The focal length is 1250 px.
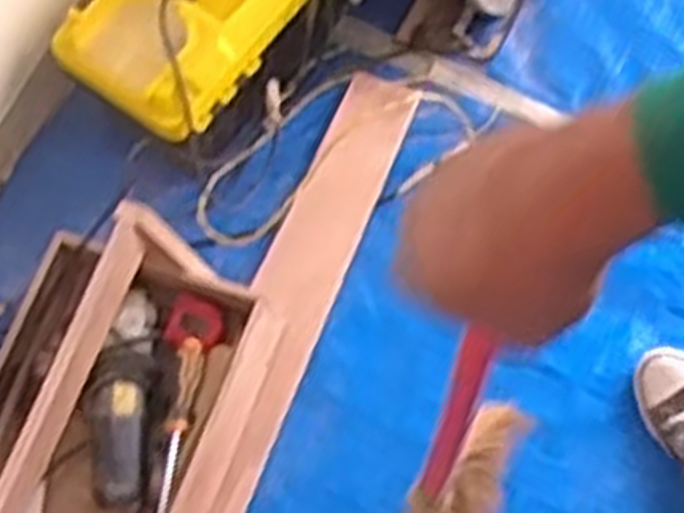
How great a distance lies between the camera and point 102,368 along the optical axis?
1354 mm

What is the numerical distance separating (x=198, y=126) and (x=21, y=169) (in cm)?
24.9

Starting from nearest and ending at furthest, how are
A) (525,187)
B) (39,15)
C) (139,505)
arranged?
1. (525,187)
2. (139,505)
3. (39,15)

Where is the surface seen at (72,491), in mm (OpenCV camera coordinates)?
(-286, 250, 1336)

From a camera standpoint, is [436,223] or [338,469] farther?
[338,469]

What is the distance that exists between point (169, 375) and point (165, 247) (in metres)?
0.139

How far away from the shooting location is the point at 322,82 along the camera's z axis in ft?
5.074

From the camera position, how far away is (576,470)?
53.53 inches

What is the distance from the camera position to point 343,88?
1.551 meters

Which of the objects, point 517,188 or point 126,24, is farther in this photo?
point 126,24

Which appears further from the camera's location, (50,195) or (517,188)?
(50,195)

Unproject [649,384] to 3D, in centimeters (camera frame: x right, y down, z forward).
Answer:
(33.6, 14.0, 135.2)

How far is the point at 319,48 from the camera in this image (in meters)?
1.529

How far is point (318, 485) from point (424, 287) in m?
0.894

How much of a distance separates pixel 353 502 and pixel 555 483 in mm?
225

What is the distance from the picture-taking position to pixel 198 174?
1465 mm

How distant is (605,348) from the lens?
140.4 centimetres

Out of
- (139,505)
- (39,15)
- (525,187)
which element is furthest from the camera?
(39,15)

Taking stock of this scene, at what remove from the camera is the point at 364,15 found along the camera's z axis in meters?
1.567

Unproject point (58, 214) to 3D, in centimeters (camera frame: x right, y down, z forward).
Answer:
(-33.8, -5.0, 150.7)

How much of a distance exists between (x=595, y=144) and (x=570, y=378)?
0.983 metres

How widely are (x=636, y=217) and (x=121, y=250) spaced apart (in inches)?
36.13

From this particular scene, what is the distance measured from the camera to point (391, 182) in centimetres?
153.3
